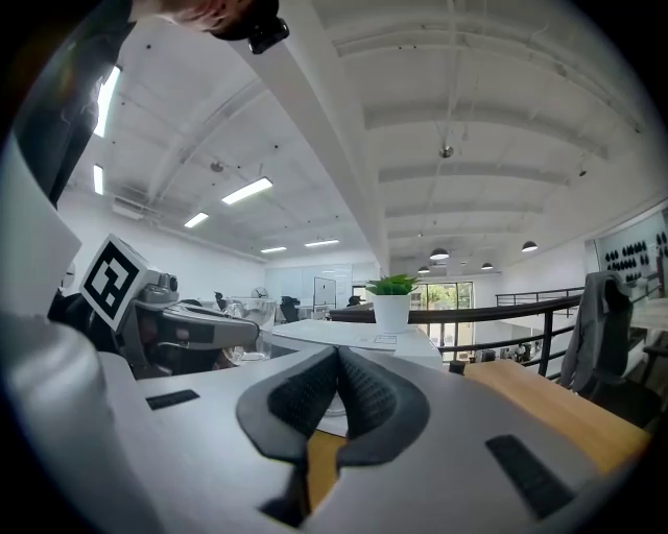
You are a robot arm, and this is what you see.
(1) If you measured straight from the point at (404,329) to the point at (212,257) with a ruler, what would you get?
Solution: around 709 cm
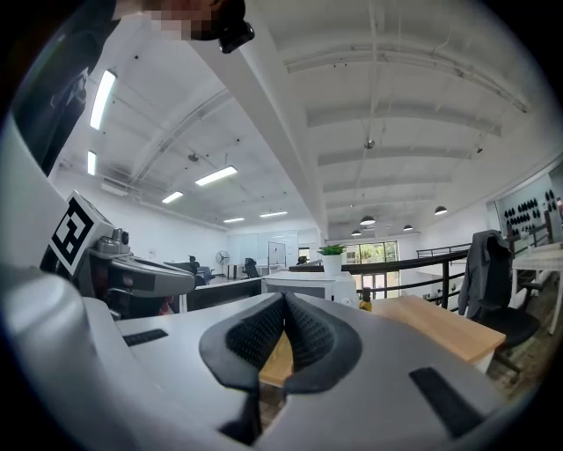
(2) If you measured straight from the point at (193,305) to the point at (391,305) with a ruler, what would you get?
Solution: around 123 cm
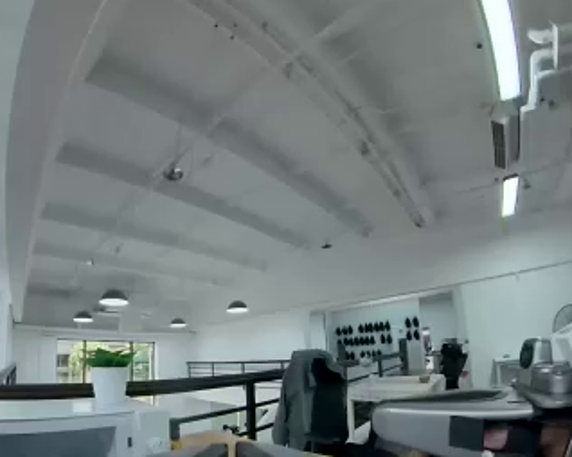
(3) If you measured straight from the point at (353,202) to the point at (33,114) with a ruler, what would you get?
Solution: around 511 cm
